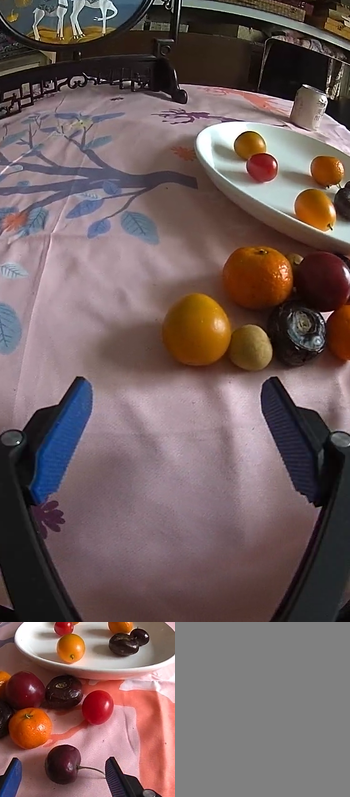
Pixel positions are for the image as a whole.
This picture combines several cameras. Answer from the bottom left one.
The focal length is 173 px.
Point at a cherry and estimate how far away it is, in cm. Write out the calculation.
Pixel: (63, 764)
Edge pixels: (67, 744), (76, 778)
Span in pixels = sqrt((76 - 67)^2 + (778 - 744)^2) = 35 px
True span: about 2.6 cm
Depth = focal length * true span / span in pixels = 173 * 2.6 / 35 = 12.9 cm
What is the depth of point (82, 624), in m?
0.291
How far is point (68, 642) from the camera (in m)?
0.193
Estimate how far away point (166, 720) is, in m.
0.153
